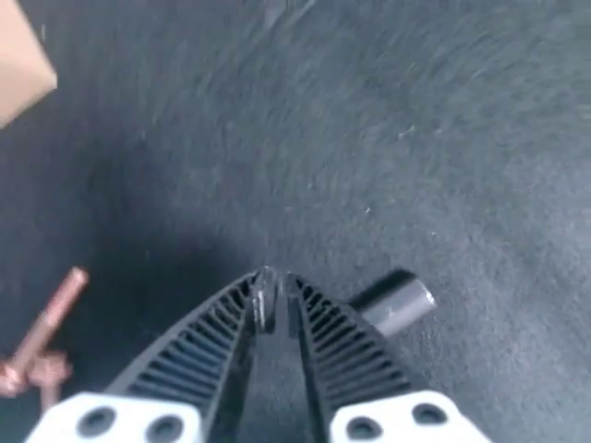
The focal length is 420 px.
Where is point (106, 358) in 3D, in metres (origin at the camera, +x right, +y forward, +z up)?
(-0.106, 0.222, -0.073)

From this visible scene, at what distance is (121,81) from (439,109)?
15.8 cm

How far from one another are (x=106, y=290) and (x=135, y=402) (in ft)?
0.533

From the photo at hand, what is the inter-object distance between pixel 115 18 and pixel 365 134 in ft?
0.471

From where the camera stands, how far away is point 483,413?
18.0 centimetres

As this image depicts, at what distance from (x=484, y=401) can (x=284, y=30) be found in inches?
7.41

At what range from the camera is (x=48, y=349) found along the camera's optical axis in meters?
0.230

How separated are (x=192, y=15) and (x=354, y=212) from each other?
0.126m

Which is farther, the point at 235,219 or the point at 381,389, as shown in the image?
the point at 235,219

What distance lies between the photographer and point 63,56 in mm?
223

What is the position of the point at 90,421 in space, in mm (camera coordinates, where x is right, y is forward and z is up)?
(-38, 74, -35)

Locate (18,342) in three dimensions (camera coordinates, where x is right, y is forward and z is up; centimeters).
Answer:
(-16.4, 23.7, -6.9)

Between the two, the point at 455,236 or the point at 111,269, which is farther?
the point at 111,269

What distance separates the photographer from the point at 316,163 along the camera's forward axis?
0.193 metres

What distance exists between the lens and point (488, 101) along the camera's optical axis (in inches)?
6.93

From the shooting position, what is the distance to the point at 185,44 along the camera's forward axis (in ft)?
0.679

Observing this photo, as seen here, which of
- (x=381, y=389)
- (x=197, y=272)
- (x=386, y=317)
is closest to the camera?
(x=381, y=389)

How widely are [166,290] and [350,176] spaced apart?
109mm

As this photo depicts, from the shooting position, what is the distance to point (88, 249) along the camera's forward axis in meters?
0.222

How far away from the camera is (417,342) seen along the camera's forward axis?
0.186 m

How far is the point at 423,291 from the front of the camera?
0.583 ft

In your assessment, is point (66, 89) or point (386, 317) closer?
point (386, 317)

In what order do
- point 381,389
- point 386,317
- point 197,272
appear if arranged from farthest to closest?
point 197,272 → point 386,317 → point 381,389
